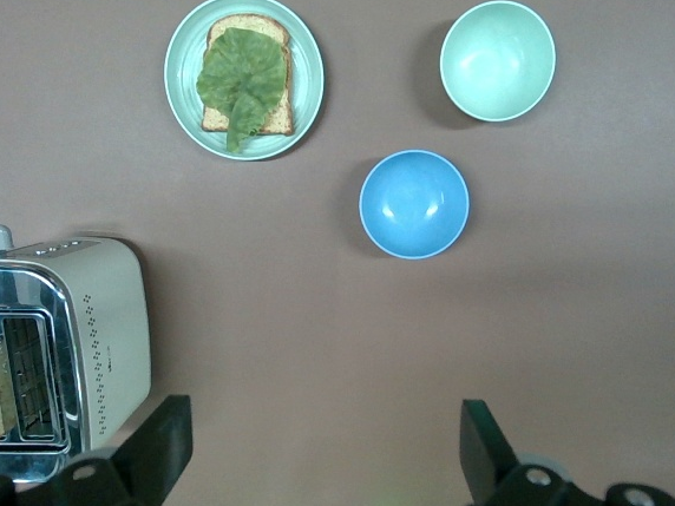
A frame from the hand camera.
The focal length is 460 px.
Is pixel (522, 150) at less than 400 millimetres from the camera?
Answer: no
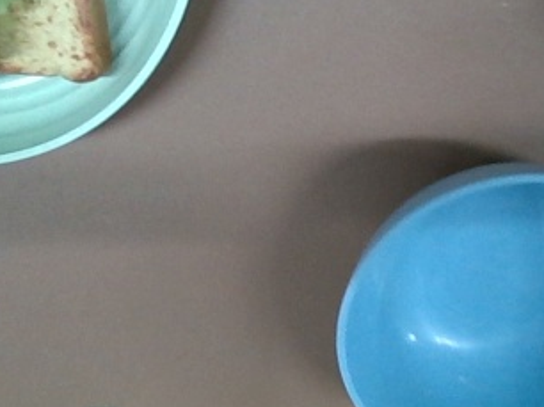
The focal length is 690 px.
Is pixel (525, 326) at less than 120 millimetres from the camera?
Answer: no
